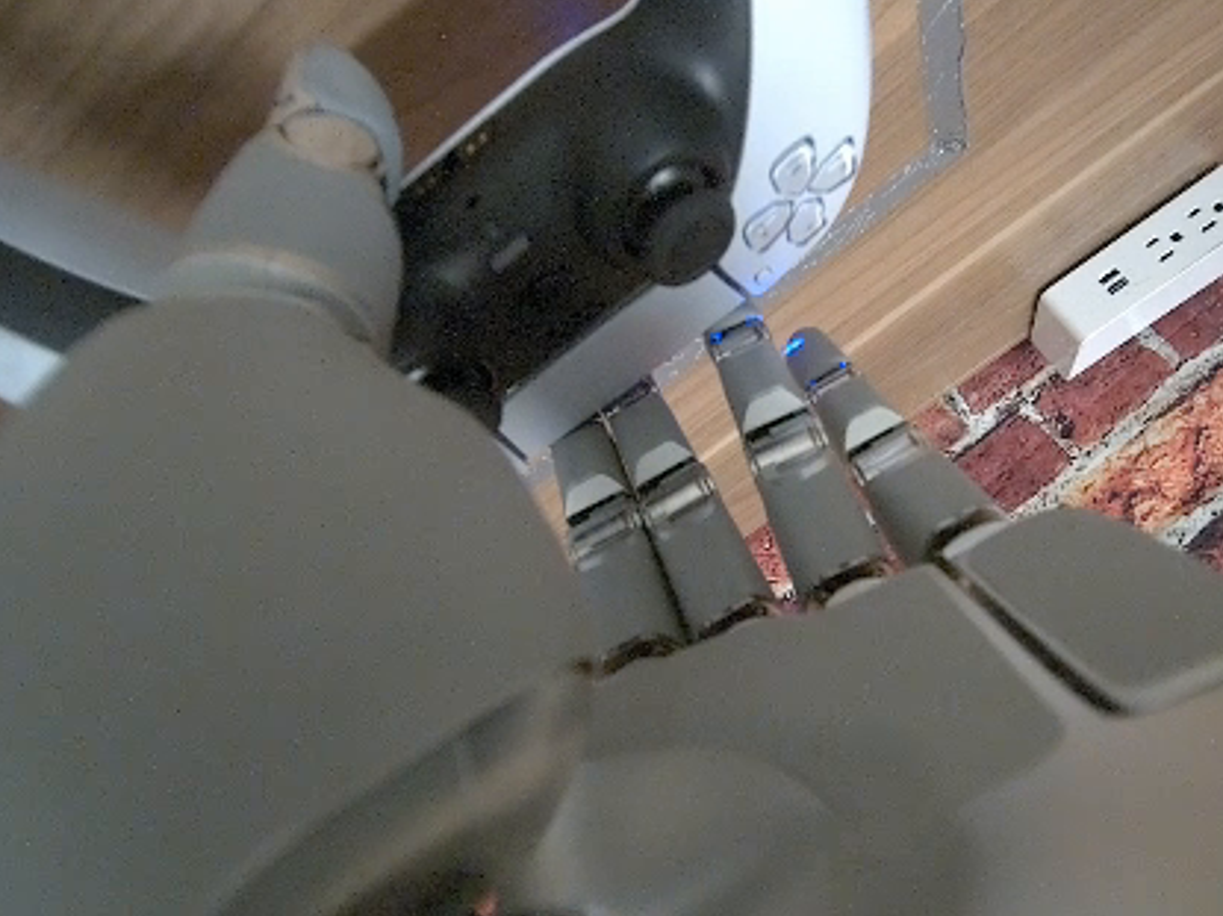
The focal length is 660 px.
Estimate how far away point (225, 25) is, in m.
0.14
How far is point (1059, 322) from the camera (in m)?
0.48
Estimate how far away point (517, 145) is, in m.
0.10
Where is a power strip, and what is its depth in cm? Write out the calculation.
Pixel: (1189, 240)
Edges: (1123, 233), (1174, 304)
Apparent size = √((1174 - 1123)² + (304 - 233)²) = 87 px
Real size ≈ 6.1 cm
Distance = focal length · real size / apparent size = 660 · 6.1 / 87 = 46.3 cm
